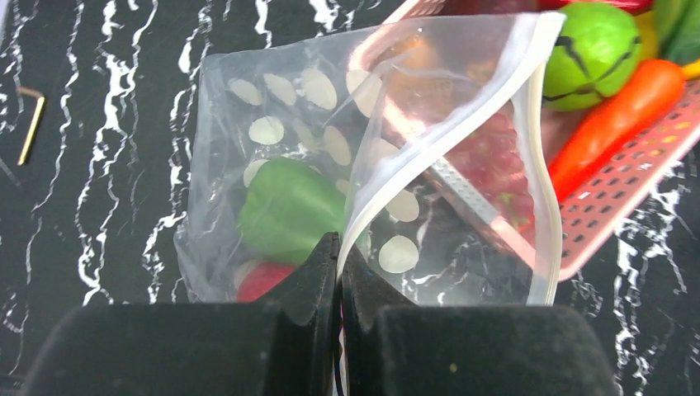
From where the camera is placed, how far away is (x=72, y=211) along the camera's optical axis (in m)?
0.292

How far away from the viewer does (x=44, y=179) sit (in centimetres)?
29.1

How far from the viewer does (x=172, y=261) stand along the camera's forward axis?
29.7 centimetres

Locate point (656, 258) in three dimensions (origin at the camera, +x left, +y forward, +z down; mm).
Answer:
(-294, 331, 54)

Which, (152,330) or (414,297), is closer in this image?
(152,330)

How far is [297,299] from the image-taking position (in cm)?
8.2

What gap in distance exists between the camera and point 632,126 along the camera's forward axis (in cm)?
27.7

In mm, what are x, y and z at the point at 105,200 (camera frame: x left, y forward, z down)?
(199, 295, -1)

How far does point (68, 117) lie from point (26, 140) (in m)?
0.037

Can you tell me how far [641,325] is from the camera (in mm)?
327

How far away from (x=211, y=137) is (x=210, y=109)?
2.5 cm

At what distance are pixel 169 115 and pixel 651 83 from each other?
388mm

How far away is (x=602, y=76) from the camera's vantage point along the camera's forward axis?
0.828 feet

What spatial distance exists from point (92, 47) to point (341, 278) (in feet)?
1.065

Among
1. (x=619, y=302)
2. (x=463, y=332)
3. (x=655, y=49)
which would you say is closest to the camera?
(x=463, y=332)

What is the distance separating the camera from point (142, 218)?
296mm

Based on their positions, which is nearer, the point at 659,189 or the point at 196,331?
the point at 196,331

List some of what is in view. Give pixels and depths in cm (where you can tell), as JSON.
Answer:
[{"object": "small brass hex key", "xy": [32, 124], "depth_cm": 28.9}, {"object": "green pepper", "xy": [290, 207]}, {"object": "red apple", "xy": [263, 281]}]
